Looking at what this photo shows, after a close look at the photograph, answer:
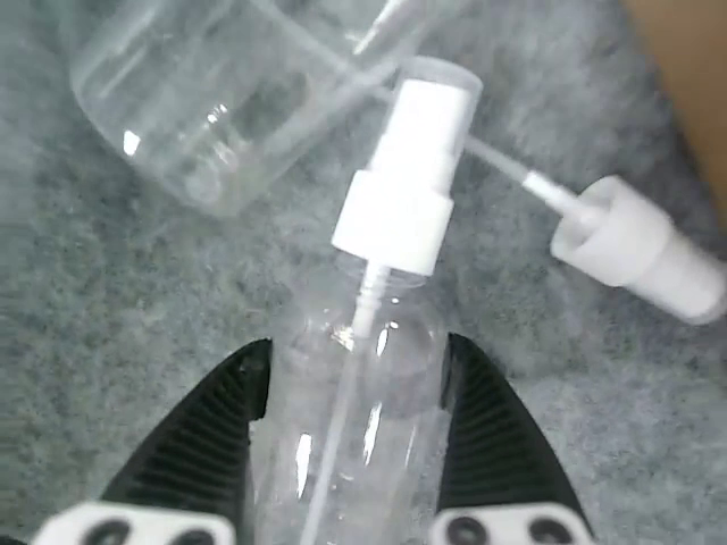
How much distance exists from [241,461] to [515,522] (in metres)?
0.048

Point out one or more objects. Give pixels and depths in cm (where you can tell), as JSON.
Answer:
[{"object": "open bottle", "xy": [192, 102], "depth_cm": 12.7}, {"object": "capped bottle", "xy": [352, 453]}]

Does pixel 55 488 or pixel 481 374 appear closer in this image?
pixel 481 374

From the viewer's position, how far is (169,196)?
135mm

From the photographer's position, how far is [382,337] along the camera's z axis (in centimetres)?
12.8

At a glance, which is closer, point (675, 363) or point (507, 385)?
point (507, 385)

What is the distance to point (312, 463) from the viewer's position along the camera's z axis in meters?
0.132

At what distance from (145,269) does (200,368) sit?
0.034 m

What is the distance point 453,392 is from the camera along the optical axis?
119mm

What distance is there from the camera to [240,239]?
0.458 feet

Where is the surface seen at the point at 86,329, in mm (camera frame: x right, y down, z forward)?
(-83, 16, 150)

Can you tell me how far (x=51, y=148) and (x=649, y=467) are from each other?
206 millimetres

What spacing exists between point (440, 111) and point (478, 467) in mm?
75

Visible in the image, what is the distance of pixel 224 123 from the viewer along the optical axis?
0.422 ft

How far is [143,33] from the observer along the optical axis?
12.0cm

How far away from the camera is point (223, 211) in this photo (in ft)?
0.448

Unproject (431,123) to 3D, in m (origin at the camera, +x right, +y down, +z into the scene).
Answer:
(0.013, -0.034, 0.115)
